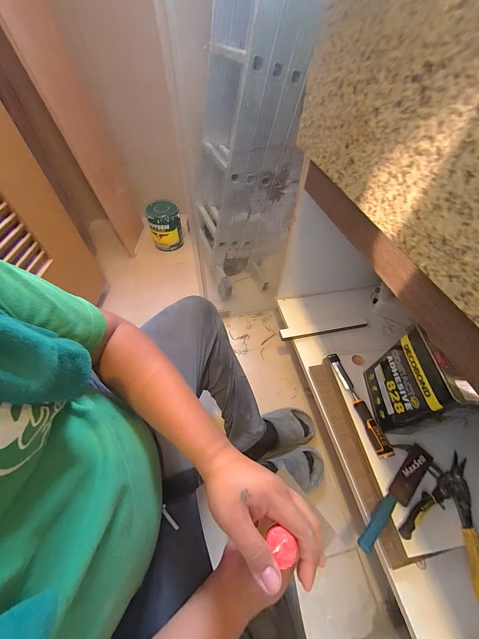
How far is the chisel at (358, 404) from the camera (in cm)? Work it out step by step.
Endpoints: (328, 355), (388, 456)
Actual size ≈ 31.4 cm
Size in pixels = √((388 - 328)² + (456 - 355)²) = 117 px
Focal length ≈ 230 px
Distance = focal length · actual size / size in pixels = 230 · 31.4 / 117 = 61.7 cm
